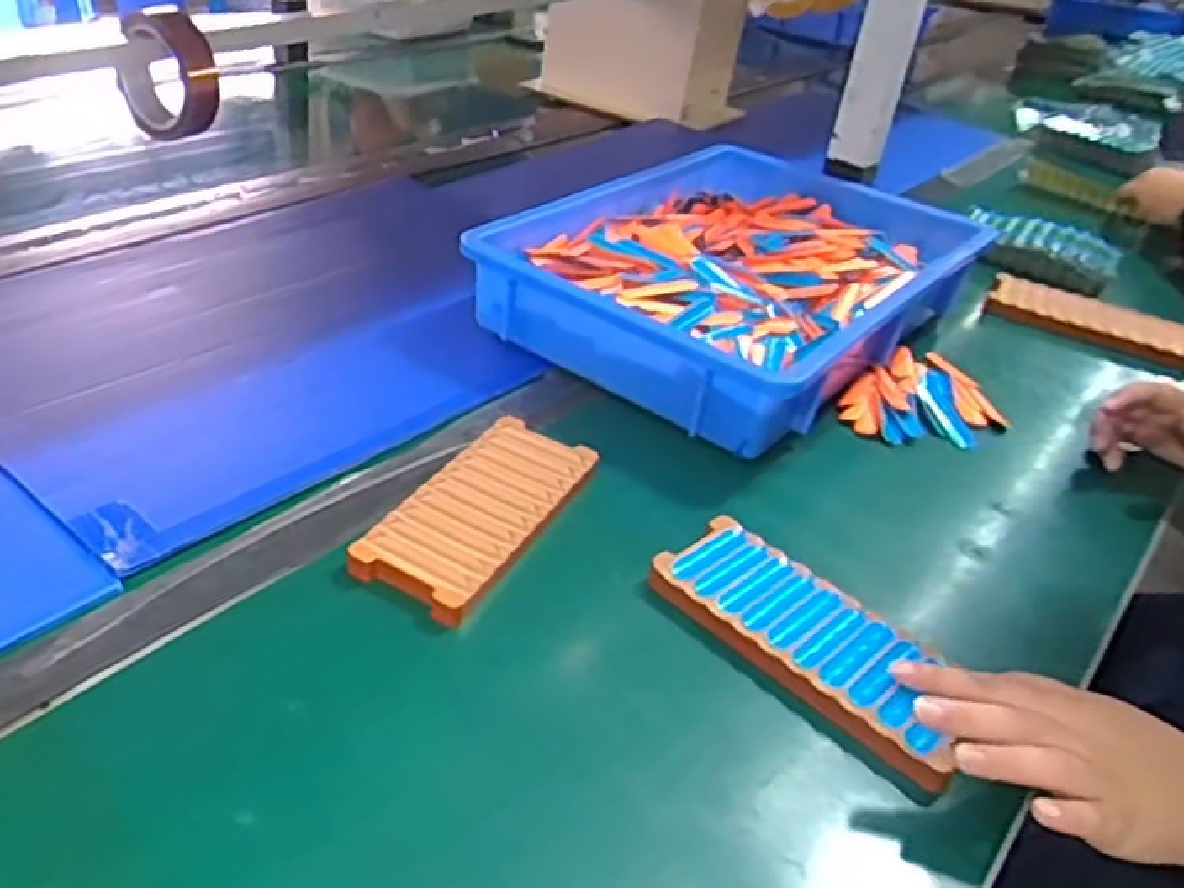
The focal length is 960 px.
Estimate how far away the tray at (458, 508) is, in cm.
58.5
